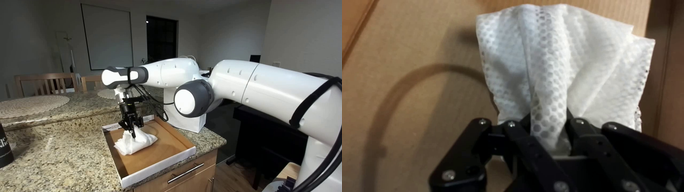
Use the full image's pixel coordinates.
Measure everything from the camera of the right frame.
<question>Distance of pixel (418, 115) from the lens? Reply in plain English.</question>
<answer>The camera is separated from pixel (418, 115) by 181 millimeters.</answer>
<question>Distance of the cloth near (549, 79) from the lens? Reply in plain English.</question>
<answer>The camera is separated from the cloth near (549, 79) by 134 millimeters.</answer>
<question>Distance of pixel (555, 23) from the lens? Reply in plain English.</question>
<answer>The camera is separated from pixel (555, 23) by 150 millimeters.</answer>
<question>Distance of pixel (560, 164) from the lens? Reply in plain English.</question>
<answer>The camera is separated from pixel (560, 164) by 89 millimeters.</answer>
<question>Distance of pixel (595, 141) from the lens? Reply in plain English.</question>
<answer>The camera is separated from pixel (595, 141) by 99 millimeters.</answer>
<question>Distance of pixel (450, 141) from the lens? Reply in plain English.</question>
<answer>The camera is separated from pixel (450, 141) by 181 millimeters.</answer>
